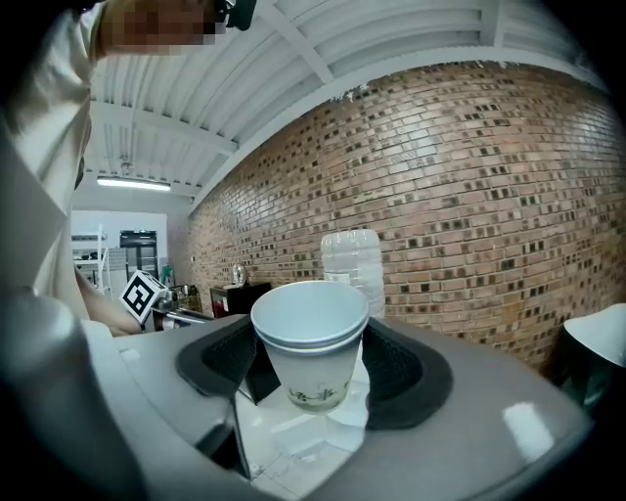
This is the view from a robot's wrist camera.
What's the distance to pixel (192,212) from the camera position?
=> The depth is 107.2 in.
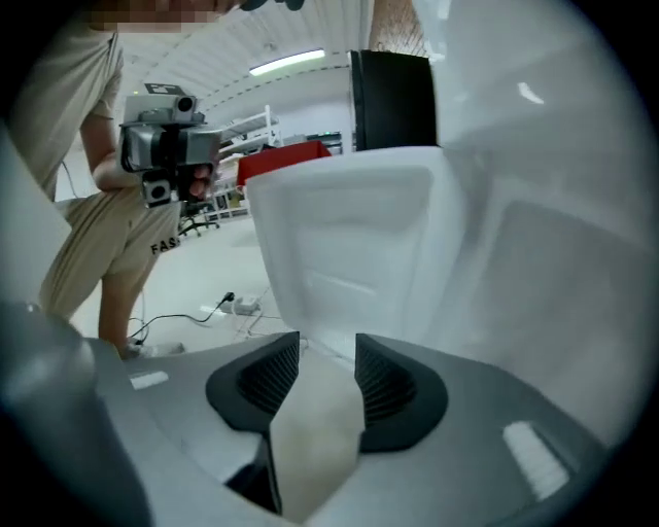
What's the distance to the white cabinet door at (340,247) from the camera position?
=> The depth is 8.3 in.
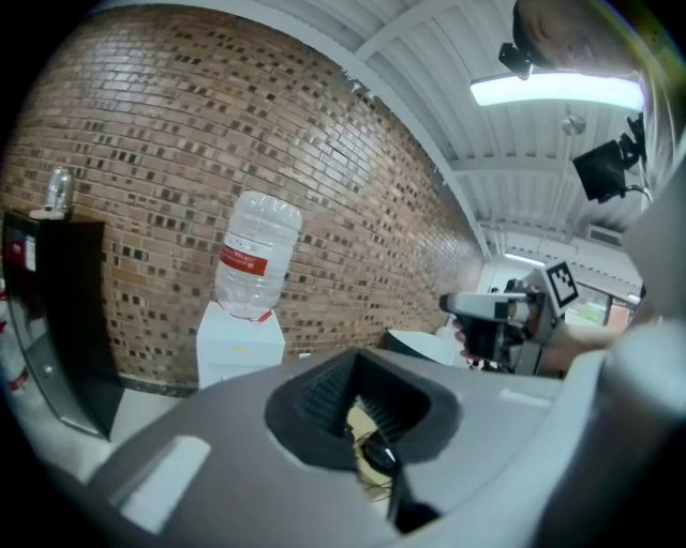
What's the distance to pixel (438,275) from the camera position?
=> The depth is 81.0 in.
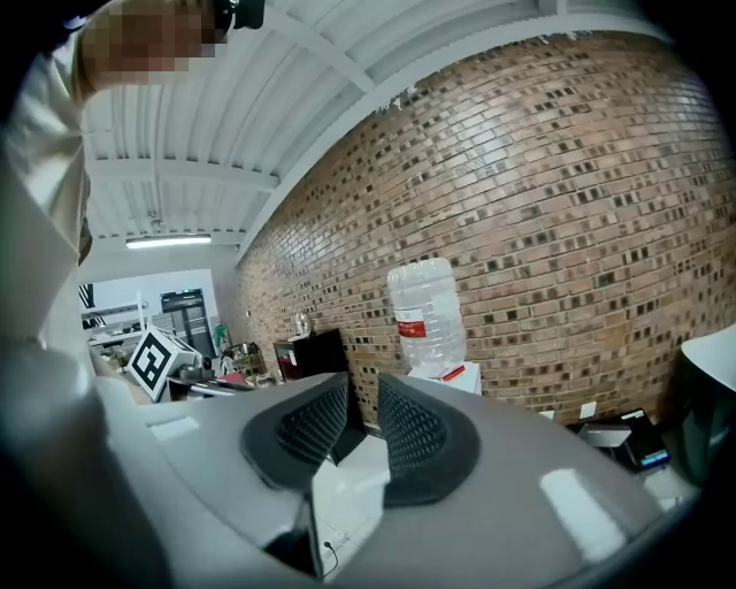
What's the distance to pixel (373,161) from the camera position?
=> The depth is 38.0 in.
